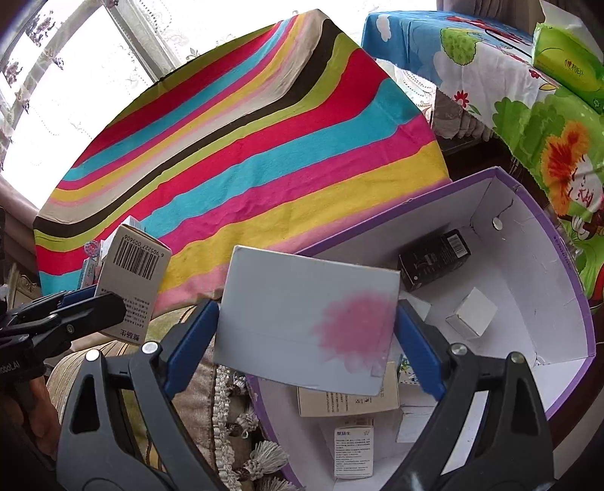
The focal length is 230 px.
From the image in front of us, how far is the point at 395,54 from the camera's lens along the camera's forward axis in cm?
38.3

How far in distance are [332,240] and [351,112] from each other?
20.7 centimetres

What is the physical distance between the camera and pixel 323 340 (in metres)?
0.099

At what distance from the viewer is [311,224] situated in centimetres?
22.0

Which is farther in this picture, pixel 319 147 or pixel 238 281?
pixel 319 147

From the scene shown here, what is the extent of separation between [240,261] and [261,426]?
5.27 inches

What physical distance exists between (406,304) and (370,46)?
621 mm

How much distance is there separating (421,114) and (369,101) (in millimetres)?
76

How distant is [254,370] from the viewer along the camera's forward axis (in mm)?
97

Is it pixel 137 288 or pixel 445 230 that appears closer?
pixel 137 288

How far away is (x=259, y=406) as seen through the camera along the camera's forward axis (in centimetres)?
14.3

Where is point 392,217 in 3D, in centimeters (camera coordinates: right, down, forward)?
(7.7, -1.5, 19.6)

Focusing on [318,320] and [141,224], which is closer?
[318,320]

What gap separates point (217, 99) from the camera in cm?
46.7

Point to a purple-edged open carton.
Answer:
(547, 286)

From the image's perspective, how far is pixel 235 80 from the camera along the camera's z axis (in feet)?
1.511

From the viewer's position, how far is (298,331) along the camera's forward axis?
3.99 inches

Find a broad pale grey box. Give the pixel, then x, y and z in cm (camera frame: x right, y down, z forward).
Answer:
(302, 321), at (-0.2, 4.0, 10.3)

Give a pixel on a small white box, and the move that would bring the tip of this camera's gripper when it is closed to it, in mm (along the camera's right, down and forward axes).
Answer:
[471, 311], offset (172, 43, 59)

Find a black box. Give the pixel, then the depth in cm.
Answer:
(433, 260), 23.0 cm

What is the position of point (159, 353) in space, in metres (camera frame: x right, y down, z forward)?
(-0.054, 0.043, 0.064)
